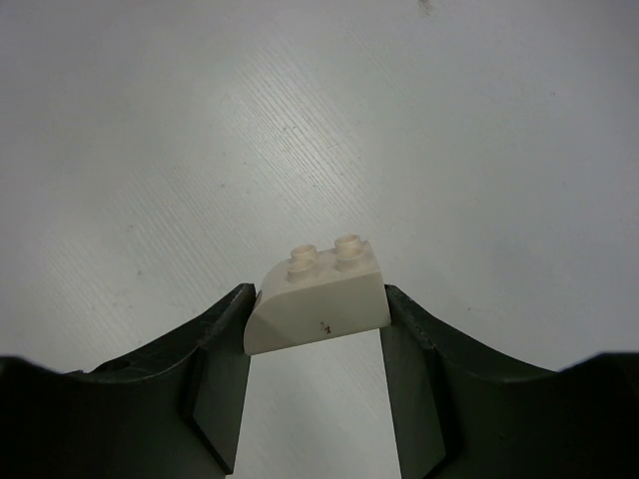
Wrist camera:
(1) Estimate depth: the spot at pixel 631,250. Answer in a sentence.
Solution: The range from the camera to the spot at pixel 631,250 is 32.9 centimetres.
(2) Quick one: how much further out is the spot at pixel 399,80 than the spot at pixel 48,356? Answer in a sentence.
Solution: Seen from the camera, the spot at pixel 399,80 lies further off than the spot at pixel 48,356 by about 6.4 centimetres.
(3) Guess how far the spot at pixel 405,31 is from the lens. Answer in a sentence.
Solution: The range from the camera to the spot at pixel 405,31 is 34.1 centimetres.
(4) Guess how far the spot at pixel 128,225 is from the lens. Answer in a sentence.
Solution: The distance from the camera to the spot at pixel 128,225 is 28.9 centimetres.
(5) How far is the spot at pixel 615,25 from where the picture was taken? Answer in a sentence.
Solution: The estimated depth of the spot at pixel 615,25 from the camera is 36.7 centimetres.
